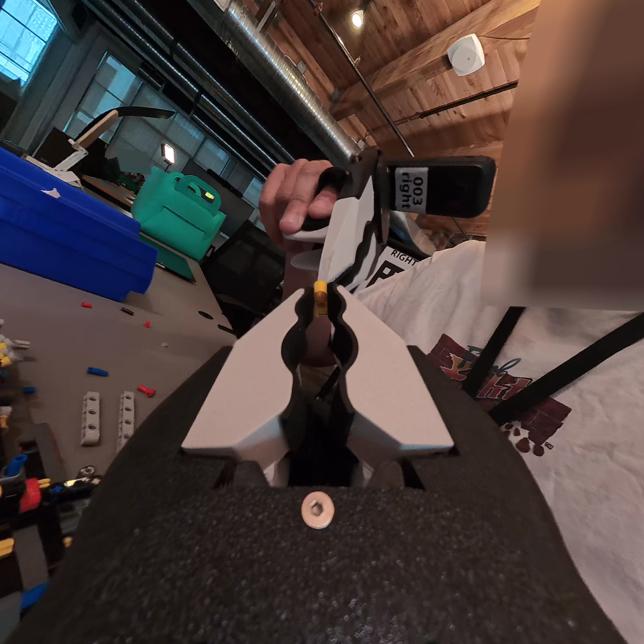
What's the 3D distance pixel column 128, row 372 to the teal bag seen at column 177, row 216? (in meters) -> 1.097
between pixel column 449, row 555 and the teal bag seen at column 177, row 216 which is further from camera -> teal bag seen at column 177, row 216
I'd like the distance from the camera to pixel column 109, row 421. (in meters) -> 0.217
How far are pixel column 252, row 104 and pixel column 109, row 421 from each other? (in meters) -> 6.056
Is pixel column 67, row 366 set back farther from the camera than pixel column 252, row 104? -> No
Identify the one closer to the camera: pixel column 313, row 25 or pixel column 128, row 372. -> pixel column 128, row 372
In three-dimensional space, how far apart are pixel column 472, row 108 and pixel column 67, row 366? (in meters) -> 3.993
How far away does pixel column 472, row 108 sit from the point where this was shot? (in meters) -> 2.906
